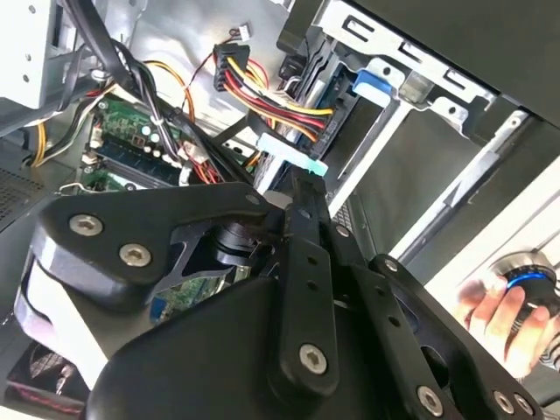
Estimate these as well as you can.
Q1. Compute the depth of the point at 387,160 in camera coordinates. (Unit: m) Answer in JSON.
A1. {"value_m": 0.301}

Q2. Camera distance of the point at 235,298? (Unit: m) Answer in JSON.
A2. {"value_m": 0.077}

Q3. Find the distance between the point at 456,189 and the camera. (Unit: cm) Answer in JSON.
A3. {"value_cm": 16.8}

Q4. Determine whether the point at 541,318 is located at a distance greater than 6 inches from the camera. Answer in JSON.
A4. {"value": true}

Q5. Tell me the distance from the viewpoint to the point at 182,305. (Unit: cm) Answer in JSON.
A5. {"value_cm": 44.4}

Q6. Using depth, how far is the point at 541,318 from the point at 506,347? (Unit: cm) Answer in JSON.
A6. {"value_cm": 4.9}

